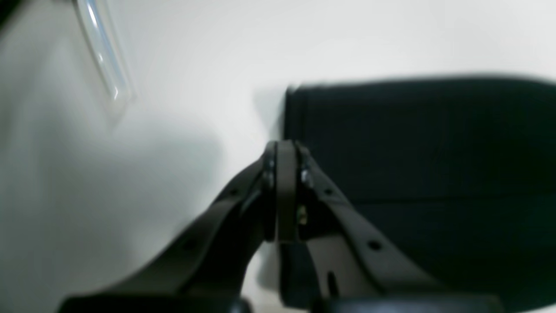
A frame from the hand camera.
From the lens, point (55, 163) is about 7 inches away.
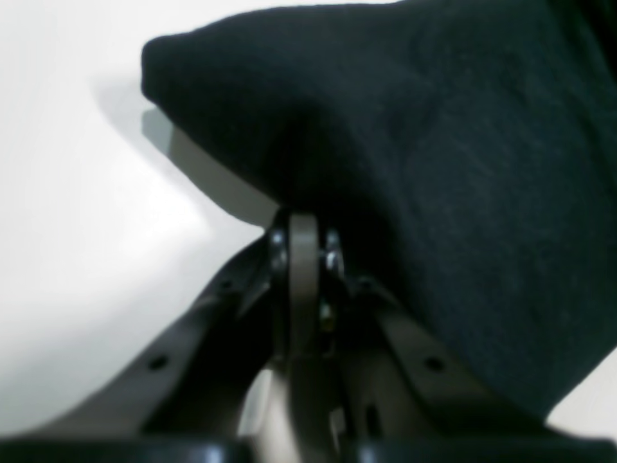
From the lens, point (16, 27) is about 4 inches away.
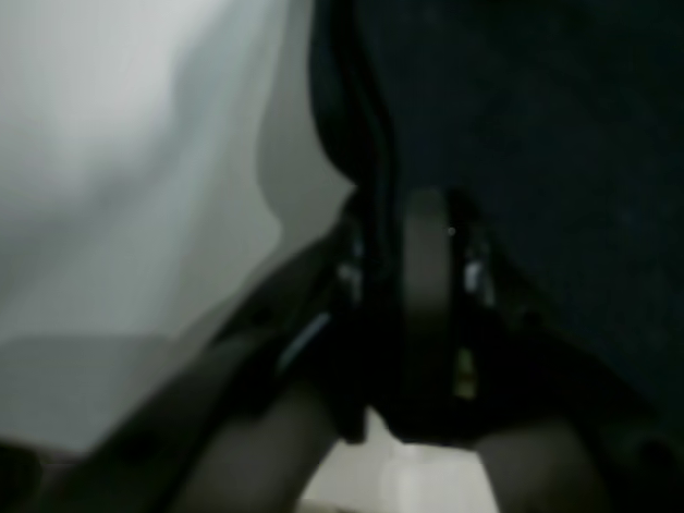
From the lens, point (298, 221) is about 6 inches away.
